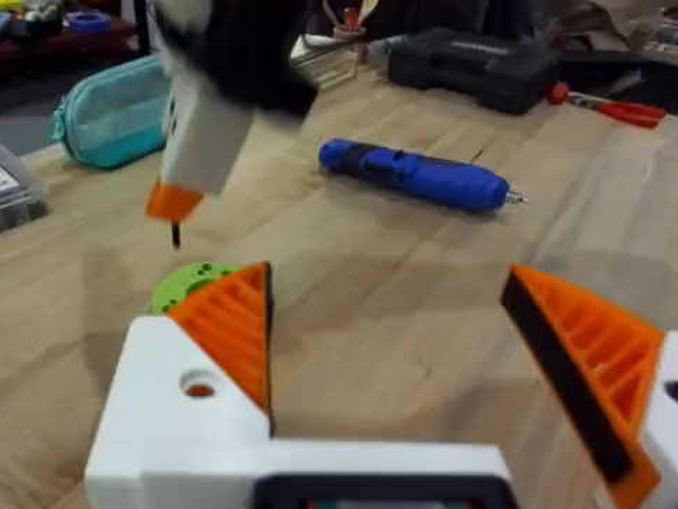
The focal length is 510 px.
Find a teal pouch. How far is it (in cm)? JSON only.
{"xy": [113, 113], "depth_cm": 60.0}
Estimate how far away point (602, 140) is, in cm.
70.4
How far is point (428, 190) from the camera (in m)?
0.55
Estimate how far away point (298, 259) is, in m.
0.48
